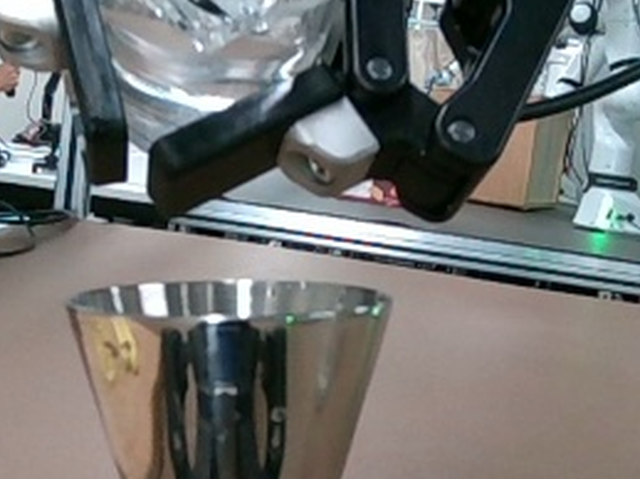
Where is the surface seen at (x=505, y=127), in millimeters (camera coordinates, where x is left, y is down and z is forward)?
(-43, -26, 224)

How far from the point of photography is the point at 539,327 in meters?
1.044

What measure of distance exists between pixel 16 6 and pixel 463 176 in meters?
0.107

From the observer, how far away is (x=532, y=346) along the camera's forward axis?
0.929m

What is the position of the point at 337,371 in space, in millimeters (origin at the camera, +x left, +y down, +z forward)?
(-2, 17, 119)

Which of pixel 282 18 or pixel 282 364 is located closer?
pixel 282 364

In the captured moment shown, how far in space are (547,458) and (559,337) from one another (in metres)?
0.431

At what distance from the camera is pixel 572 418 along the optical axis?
691 mm

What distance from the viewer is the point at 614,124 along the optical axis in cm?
252.5

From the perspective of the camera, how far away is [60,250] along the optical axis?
3.602 ft

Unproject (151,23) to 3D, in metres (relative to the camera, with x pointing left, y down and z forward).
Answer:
(0.035, -0.045, 0.202)

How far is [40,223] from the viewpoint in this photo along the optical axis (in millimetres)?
1258

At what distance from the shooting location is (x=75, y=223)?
1324 mm

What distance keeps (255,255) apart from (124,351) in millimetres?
1159

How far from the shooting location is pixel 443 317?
3.379ft

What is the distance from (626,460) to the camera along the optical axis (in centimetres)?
61.3

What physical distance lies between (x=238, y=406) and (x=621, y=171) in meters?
2.551

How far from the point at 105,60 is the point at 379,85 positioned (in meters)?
0.059

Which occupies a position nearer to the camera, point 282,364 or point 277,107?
point 282,364

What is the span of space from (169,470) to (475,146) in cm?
12.6
